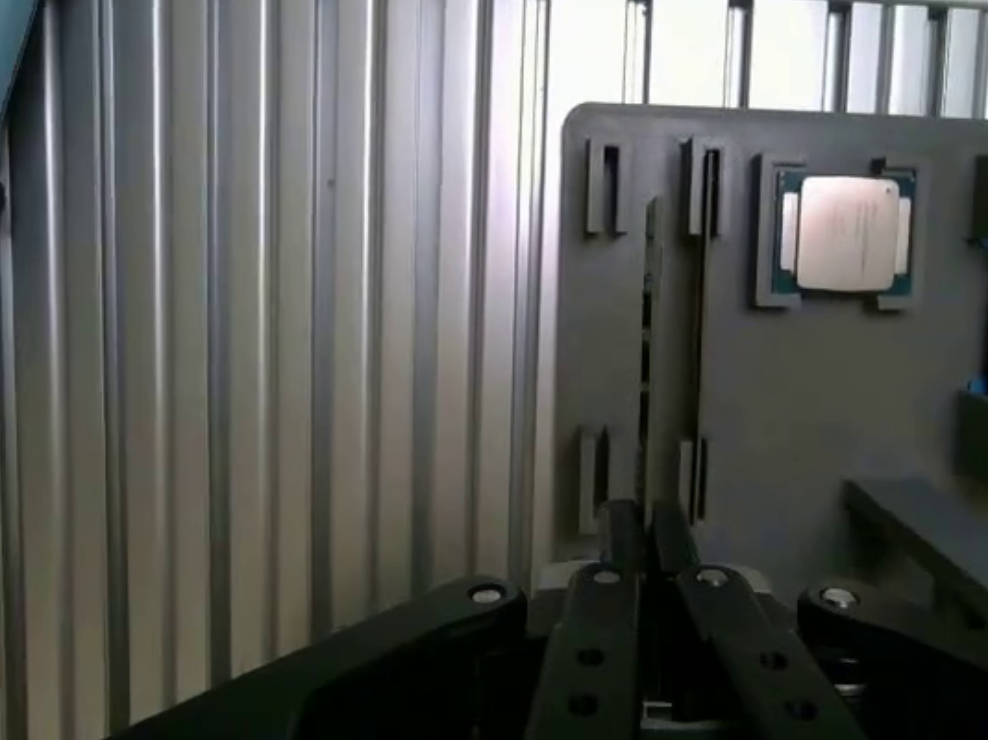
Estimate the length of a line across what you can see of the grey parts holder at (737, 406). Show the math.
Real size: about 16.9 cm
Edges: (557, 345), (985, 362)
Size in pixels = sqrt((985 - 557)^2 + (362 - 345)^2) = 428 px
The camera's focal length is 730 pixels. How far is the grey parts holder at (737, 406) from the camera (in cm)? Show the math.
Distance from the camera = focal length * real size / size in pixels = 730 * 16.9 / 428 = 28.8 cm
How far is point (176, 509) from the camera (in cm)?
28.4
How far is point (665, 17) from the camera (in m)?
0.280
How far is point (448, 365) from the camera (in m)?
0.286
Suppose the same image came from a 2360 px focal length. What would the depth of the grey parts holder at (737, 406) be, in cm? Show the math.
Distance from the camera = focal length * real size / size in pixels = 2360 * 16.9 / 428 = 93.2 cm
